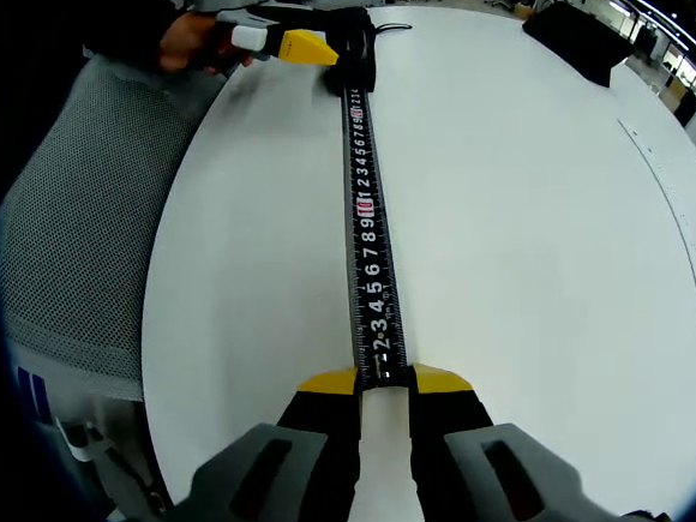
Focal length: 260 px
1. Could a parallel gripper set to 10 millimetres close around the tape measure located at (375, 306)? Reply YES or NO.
NO
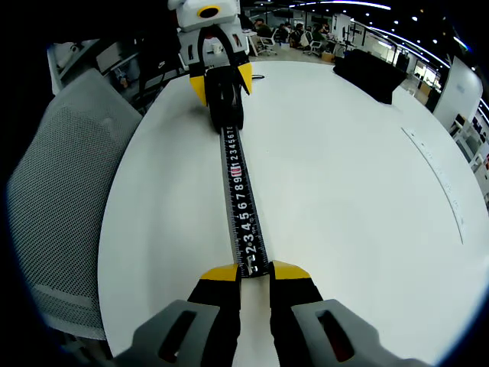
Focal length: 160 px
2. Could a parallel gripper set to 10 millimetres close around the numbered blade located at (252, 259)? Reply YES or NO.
NO
